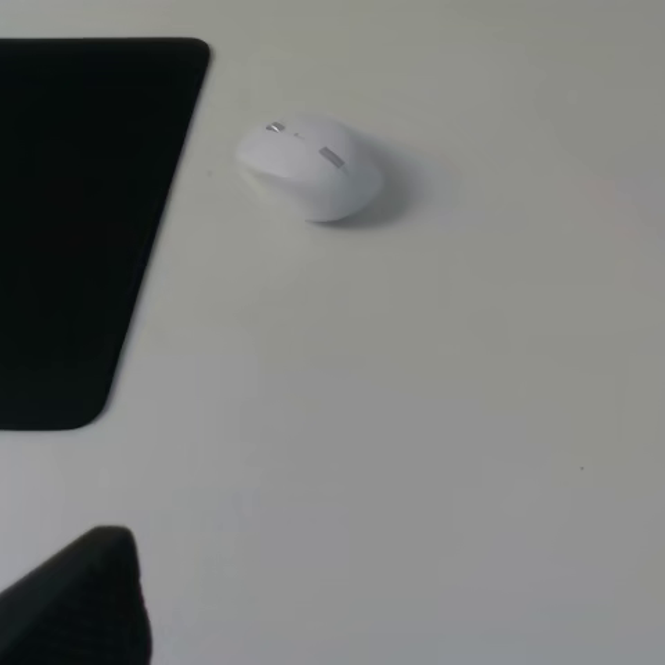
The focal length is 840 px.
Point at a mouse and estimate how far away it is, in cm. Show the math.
Position in the image: (306, 158)
Endpoints: (269, 125), (365, 206)
Span in the image = sqrt((365 - 269)^2 + (206 - 125)^2) = 126 px
Real span: about 7.4 cm
Distance = focal length * real span / span in the image = 840 * 7.4 / 126 = 49.3 cm
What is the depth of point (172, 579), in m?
0.387
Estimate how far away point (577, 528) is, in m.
0.401
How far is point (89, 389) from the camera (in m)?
0.440
